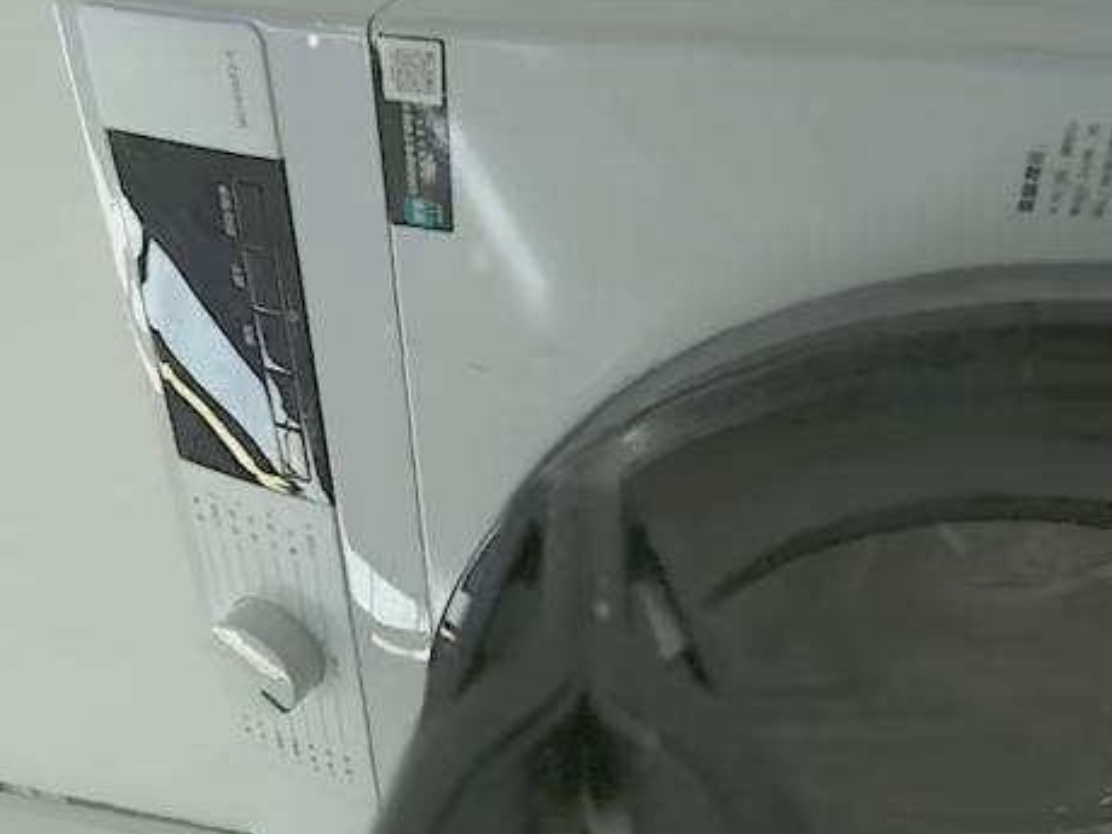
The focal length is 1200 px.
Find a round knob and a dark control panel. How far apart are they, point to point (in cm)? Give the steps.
Round knob: at (269, 651), depth ≈ 54.0 cm
Dark control panel: at (228, 313), depth ≈ 45.5 cm
Offset across the image ≈ 14.4 cm
Depth offset = 54.0 - 45.5 = 8.5 cm
Distance = sqrt(offset across the image^2 + depth offset^2) = sqrt(14.4^2 + 8.5^2) = 16.7 cm
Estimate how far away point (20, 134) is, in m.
1.102
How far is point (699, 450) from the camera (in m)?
0.381
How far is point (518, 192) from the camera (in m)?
0.388
